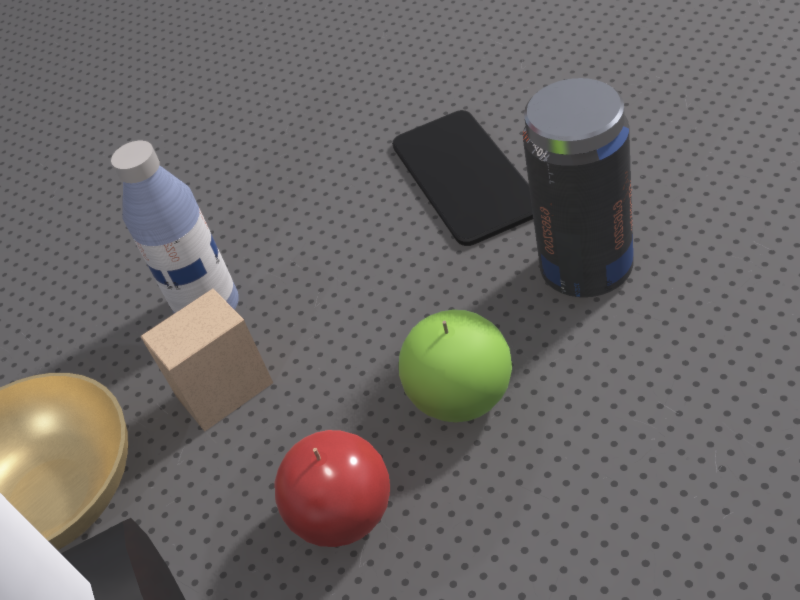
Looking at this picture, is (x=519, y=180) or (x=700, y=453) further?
(x=519, y=180)

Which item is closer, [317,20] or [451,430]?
[451,430]

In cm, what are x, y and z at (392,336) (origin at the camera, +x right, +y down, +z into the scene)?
(-0.6, 2.7, 74.4)

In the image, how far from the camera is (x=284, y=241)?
2.749 ft

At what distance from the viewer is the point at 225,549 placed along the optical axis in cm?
64.9

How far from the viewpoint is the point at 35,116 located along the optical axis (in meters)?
1.043

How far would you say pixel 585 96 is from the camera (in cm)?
64.7

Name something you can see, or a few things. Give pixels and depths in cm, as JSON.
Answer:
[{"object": "box", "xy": [208, 358], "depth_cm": 68.2}, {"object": "bottle", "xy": [170, 229], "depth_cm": 71.2}]

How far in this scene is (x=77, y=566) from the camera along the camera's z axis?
411 mm

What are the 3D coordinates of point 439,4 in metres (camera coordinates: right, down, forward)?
(0.041, -0.306, 1.037)

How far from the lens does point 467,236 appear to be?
0.788 meters

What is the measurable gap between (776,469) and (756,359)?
0.281 feet

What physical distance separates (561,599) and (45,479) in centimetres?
37.2

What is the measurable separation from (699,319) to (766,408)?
3.33 inches

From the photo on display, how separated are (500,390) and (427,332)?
61mm

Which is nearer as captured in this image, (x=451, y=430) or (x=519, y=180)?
(x=451, y=430)

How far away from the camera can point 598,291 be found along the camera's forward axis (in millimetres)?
721

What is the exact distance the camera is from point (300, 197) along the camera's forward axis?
0.872 metres
